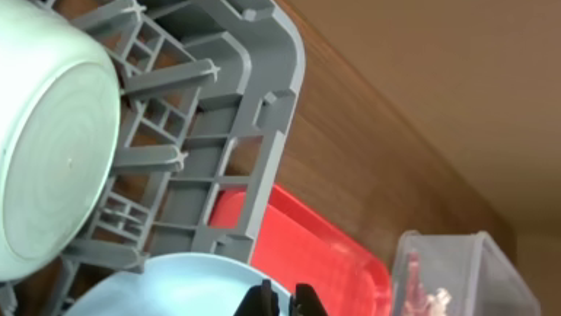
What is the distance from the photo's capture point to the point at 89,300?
0.816ft

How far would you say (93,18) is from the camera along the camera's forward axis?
23.2 centimetres

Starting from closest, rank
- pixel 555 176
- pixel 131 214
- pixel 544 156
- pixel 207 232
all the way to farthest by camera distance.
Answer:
pixel 207 232, pixel 131 214, pixel 544 156, pixel 555 176

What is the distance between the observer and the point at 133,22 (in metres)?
0.219

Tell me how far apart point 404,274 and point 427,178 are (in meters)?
0.161

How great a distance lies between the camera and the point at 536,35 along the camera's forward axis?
42.0cm

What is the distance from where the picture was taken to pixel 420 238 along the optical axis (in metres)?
0.588

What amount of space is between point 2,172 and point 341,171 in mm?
393

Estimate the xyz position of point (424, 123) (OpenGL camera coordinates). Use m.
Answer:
(0.194, 0.047, -0.632)

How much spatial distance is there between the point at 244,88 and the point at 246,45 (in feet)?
0.092

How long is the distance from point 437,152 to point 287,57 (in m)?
0.471

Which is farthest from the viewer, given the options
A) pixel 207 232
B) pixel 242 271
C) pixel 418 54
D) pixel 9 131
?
pixel 418 54

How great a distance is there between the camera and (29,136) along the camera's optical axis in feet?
0.512

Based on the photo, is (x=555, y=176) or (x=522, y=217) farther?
(x=522, y=217)

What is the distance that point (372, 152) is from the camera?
1.842 ft

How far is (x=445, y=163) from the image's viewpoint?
72.7 cm

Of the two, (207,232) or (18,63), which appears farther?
(207,232)

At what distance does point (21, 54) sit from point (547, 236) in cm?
105.4

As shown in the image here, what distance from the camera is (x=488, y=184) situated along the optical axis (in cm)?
78.5

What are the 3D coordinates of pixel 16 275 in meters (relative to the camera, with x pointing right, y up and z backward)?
(-0.097, -0.044, -0.176)

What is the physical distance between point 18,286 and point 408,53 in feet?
1.322

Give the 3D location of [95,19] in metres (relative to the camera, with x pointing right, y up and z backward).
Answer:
(-0.091, 0.068, -0.230)

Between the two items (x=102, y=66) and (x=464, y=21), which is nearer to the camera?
(x=102, y=66)
